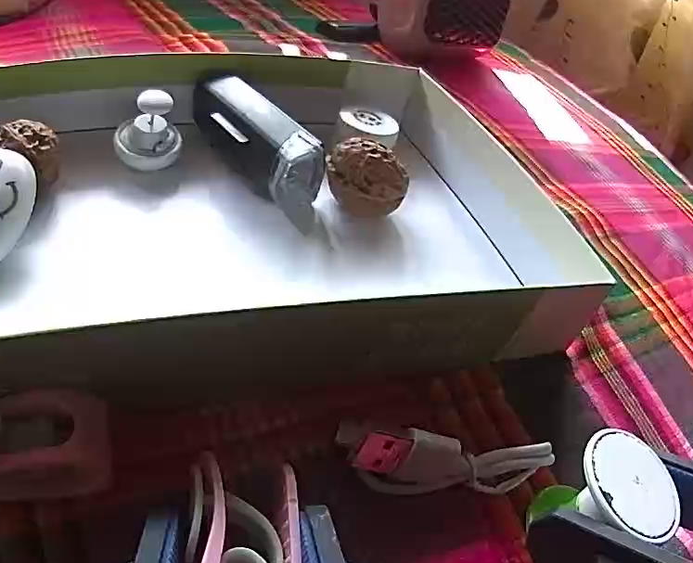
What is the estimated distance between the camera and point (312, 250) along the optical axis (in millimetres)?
196

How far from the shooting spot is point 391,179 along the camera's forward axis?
8.09 inches

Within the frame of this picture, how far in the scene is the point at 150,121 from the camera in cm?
19.6

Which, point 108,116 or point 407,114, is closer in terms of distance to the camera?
point 108,116

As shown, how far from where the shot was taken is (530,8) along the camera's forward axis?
28.23 inches

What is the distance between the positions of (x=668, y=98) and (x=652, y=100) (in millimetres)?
30

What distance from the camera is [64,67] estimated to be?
194 millimetres

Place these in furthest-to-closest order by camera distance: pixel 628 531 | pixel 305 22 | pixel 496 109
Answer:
pixel 305 22, pixel 496 109, pixel 628 531

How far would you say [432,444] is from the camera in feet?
0.437

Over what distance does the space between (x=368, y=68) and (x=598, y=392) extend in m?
0.169

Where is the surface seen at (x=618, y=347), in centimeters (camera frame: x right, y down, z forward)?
(11.1, 2.2, 21.2)

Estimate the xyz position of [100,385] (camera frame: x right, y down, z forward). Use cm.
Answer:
(-5.5, 2.3, 11.8)

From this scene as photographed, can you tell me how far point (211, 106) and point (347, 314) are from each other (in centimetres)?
12.3

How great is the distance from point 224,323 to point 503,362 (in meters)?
0.102

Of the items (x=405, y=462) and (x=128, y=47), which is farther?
(x=128, y=47)

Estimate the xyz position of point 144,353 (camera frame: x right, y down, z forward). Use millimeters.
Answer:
(-43, 15, 117)

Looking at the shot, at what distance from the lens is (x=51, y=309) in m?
0.149

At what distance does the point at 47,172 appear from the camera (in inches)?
6.94

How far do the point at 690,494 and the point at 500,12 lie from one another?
0.365 metres

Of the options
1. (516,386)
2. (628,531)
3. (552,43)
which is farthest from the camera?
(552,43)

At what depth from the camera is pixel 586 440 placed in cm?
17.2

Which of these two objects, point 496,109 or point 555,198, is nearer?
point 555,198

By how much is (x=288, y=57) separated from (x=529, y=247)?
0.126m
